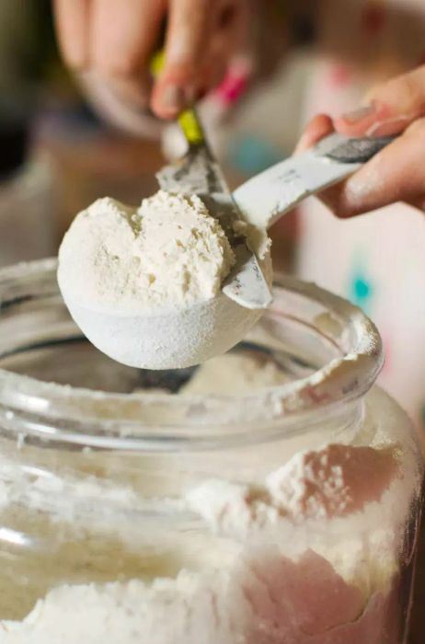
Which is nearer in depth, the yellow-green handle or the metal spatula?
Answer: Closer: the metal spatula
